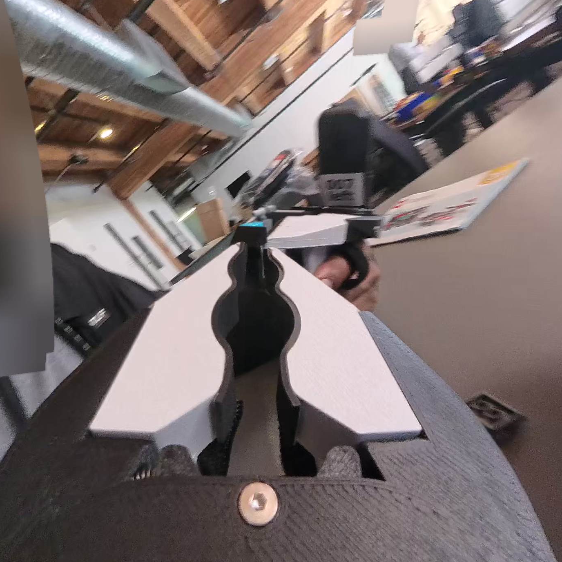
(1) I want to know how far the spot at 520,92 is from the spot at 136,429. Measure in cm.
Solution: About 462.9 cm
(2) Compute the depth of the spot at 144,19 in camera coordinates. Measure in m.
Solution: About 3.522 m
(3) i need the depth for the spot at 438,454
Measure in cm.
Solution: About 6.4 cm
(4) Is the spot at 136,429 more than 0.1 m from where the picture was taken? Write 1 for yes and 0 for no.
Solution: 0
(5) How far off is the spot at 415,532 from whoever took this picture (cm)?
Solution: About 5.0 cm
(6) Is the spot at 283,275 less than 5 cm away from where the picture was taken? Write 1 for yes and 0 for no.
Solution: 0
